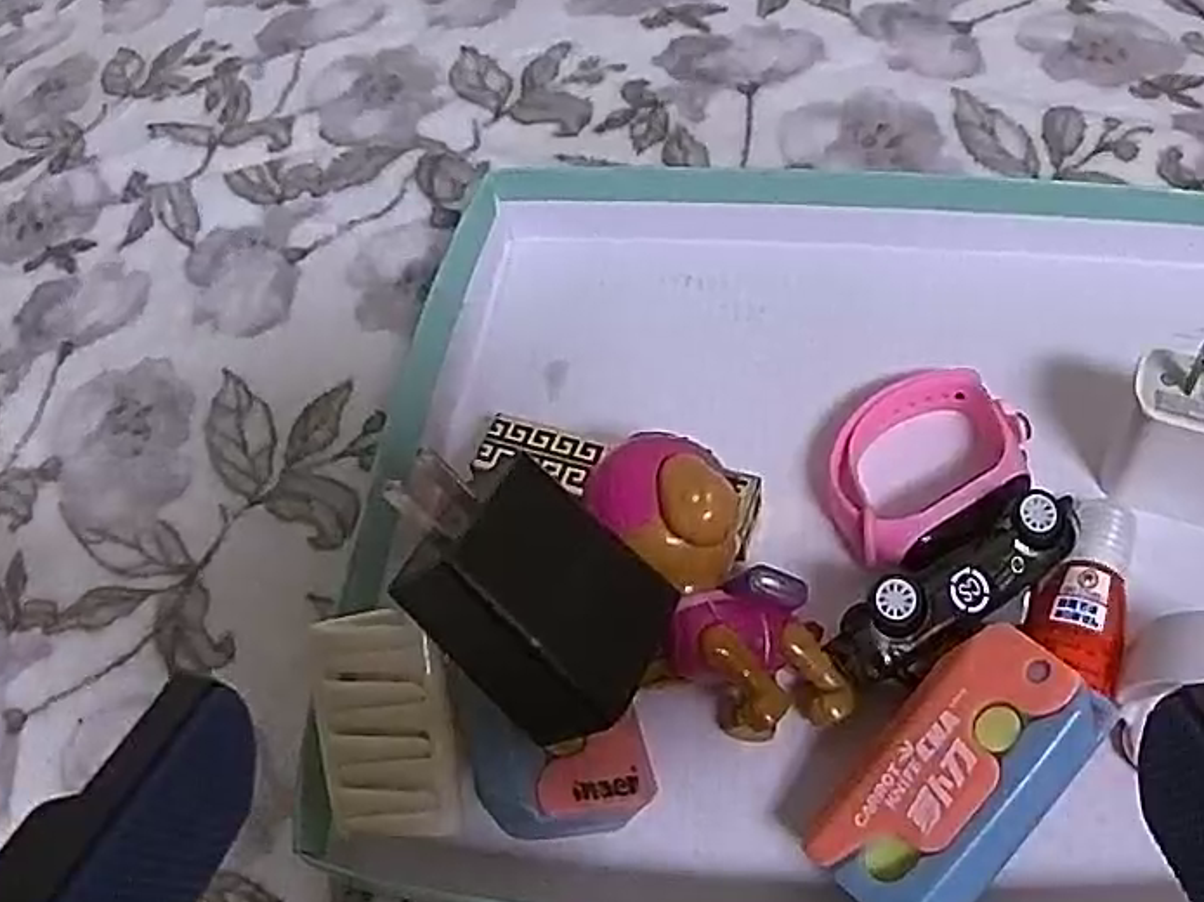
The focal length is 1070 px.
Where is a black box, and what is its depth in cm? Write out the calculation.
Pixel: (540, 618)
Edges: (446, 518), (633, 697)
Size in the image = sqrt((633 - 446)^2 + (697 - 518)^2) = 259 px
Physical size: about 5.4 cm
Distance = focal length * physical size / size in the image = 1070 * 5.4 / 259 = 22.3 cm
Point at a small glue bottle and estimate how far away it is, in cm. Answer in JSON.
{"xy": [1086, 601], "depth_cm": 24.9}
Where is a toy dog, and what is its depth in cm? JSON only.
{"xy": [687, 540], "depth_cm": 24.1}
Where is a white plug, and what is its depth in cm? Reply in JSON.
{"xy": [1199, 427], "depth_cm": 25.3}
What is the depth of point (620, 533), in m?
0.239
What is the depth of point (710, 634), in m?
0.238
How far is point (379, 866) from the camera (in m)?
0.238
